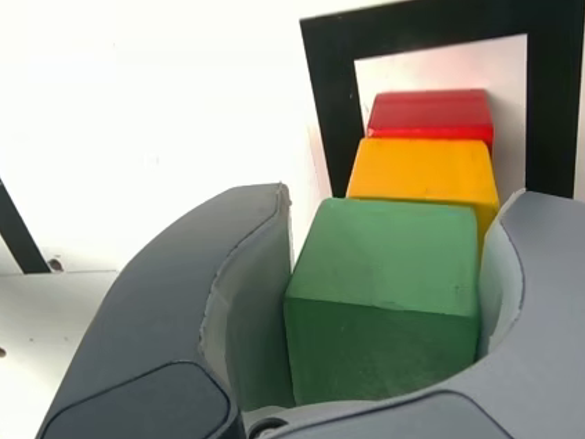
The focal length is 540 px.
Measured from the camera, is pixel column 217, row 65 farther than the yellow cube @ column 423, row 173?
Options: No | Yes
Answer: Yes
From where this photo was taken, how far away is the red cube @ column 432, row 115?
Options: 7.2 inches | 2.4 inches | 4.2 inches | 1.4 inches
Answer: 7.2 inches
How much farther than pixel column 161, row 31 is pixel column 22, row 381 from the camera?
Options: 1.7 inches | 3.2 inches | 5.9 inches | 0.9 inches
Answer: 5.9 inches
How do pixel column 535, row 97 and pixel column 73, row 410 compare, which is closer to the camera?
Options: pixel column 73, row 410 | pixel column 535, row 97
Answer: pixel column 73, row 410
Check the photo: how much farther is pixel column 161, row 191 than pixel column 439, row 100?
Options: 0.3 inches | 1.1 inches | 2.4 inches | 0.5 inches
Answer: 2.4 inches
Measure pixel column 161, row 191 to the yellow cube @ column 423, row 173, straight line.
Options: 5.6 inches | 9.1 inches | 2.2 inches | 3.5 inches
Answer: 5.6 inches
